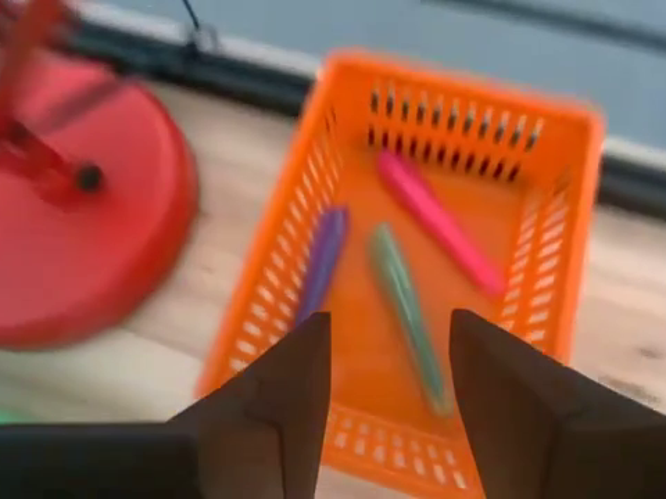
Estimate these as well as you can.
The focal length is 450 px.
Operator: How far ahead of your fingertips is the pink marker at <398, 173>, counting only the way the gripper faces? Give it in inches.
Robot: 4.9
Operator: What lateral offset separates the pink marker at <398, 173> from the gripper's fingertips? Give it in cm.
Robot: right by 1.3
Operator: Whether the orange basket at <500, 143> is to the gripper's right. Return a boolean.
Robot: True
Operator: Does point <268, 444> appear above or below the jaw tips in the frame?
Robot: Below
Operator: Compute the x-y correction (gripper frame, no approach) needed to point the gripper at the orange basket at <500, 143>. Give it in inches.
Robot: right by 2.3; up by 1.2
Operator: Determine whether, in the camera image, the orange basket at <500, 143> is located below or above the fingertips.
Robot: Above
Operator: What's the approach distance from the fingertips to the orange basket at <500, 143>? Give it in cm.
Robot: 11.3
